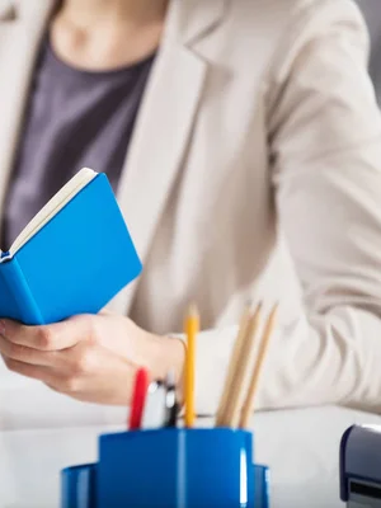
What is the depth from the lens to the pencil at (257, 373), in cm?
103.9
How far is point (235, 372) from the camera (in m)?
1.035
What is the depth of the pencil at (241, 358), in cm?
103.0
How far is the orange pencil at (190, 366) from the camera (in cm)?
103.1
